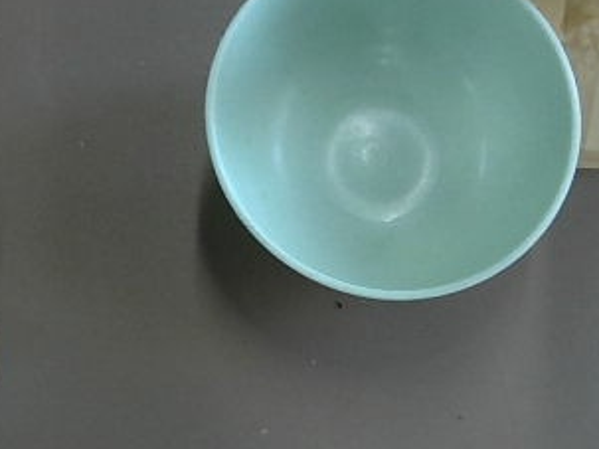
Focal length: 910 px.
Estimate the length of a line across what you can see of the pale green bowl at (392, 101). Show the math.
Real size ≈ 13.4 cm
Opposite edges: (206, 118), (580, 118)
Size in pixels = 580 − 206 = 374 px
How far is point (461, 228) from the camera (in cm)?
35.7
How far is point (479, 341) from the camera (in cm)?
37.2
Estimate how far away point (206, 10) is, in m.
0.39
